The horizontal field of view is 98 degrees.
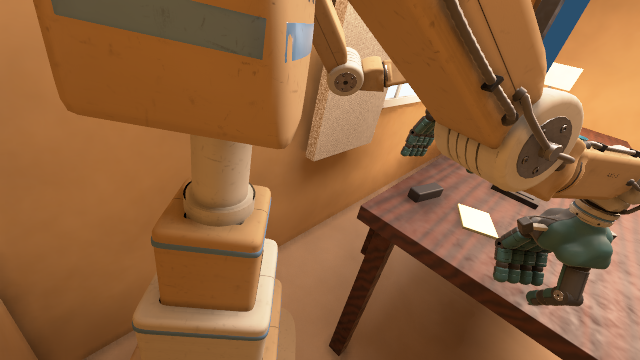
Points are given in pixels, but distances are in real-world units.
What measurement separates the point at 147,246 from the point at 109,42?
90.9 centimetres

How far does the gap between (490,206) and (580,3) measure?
80.9cm

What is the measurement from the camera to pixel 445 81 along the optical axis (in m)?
0.204

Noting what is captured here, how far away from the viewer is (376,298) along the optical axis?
4.830ft

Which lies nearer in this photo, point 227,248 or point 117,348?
point 227,248

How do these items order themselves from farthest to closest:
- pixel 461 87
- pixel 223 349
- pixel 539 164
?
pixel 223 349, pixel 539 164, pixel 461 87

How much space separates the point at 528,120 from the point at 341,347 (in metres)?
1.191

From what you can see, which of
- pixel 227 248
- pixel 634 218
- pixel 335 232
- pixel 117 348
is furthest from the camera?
pixel 335 232

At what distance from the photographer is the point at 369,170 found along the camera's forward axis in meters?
2.088

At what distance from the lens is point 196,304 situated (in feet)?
1.789

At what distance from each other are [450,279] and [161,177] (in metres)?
0.882

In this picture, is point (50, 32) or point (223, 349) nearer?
point (50, 32)

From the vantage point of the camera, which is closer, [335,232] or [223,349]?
[223,349]

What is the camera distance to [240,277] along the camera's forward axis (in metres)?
0.511

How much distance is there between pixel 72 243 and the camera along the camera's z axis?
780mm

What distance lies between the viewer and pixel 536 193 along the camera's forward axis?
1.048ft

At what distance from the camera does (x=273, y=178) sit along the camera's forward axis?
129.6 cm

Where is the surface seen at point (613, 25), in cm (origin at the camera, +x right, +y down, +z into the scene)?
(311.9, -164.2, 296.7)

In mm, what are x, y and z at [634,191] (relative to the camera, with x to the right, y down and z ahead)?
(456, 17, 405)

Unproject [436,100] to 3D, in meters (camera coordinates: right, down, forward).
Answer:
(0.104, -0.071, 0.249)

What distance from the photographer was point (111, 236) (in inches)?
33.60

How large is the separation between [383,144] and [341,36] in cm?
145.6

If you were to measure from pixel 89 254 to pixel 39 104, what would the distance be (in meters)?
0.458
